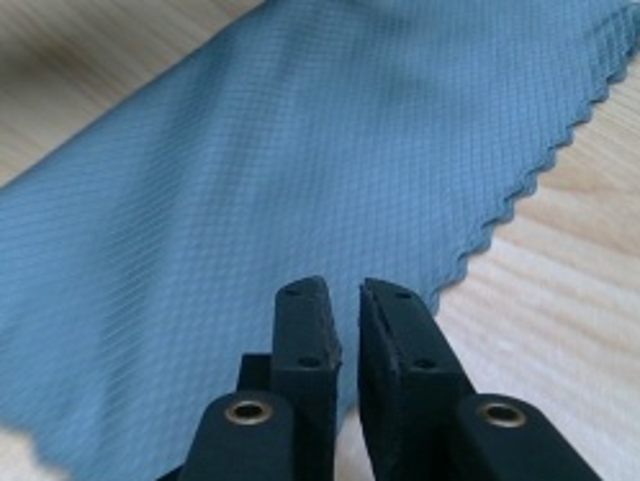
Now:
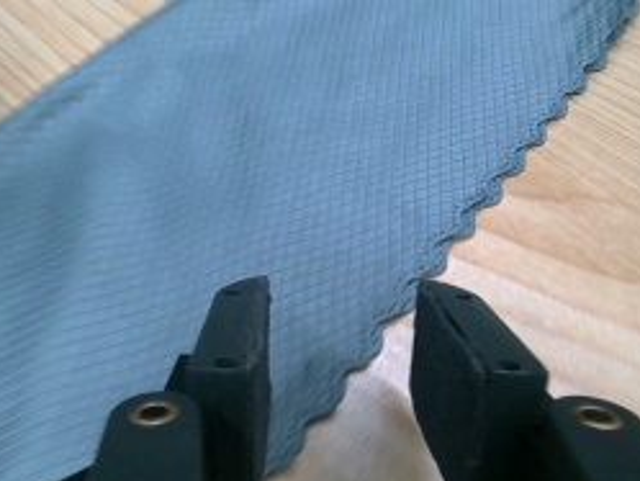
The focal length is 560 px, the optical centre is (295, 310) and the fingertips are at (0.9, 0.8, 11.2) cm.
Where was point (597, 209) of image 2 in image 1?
[620, 199]
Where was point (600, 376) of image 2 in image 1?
[624, 336]
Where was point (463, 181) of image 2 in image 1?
[503, 174]
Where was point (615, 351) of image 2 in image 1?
[637, 315]
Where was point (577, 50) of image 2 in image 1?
[600, 63]
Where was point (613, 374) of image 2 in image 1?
[635, 334]
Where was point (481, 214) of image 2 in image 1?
[519, 202]
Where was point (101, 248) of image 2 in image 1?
[193, 224]
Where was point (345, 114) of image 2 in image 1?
[398, 117]
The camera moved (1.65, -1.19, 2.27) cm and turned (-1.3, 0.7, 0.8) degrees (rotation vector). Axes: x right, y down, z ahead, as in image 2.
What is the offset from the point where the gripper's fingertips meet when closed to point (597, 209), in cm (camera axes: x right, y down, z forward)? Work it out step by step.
In image 1: (620, 199)
Lens distortion: small
With the camera's turn undone = (620, 199) rotated by (1.3, -0.7, -0.8) degrees = (611, 182)
Disparity in y = 182 - 209 = -27 px
Pixels from centre = 182 - 310 = -128 px
Depth = (focal length * move down - pixels from centre * move ahead) / disparity = (560 * (-1.19) - (-128) * 2.27) / (-27) = (-666.4 - (-290.56)) / (-27) = -375.84 / (-27) = 13.9 cm
Right of the camera = (x - centre x) * depth / focal length = (597 - 295) * 13.9 / 560 = 7.5 cm
Down from the camera = (y - centre y) * depth / focal length = (209 - 310) * 13.9 / 560 = -2.5 cm
Offset = (right, down, depth) - fingertips = (7.5, -2.5, 13.9) - (0.9, 0.8, 11.2) = (6.6, -3.3, 2.7) cm
Between the fingers? no
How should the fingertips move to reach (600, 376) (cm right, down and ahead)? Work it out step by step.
In image 1: (624, 336)
Lens distortion: small
With the camera's turn undone = (624, 336) rotated by (1.3, -0.7, -0.8) degrees = (615, 319)
Disparity in y = 319 - 376 = -57 px
Pixels from centre = 319 - 310 = 9 px
Depth = (focal length * move down - pixels from centre * move ahead) / disparity = (560 * (-1.19) - 9 * 2.27) / (-57) = (-666.4 - 20.43) / (-57) = -686.83 / (-57) = 12.0 cm
Right of the camera = (x - centre x) * depth / focal length = (600 - 295) * 12.0 / 560 = 6.5 cm
Down from the camera = (y - centre y) * depth / focal length = (376 - 310) * 12.0 / 560 = 1.4 cm
Offset = (right, down, depth) - fingertips = (6.5, 1.4, 12.0) - (0.9, 0.8, 11.2) = (5.6, 0.6, 0.8) cm
Between the fingers? no
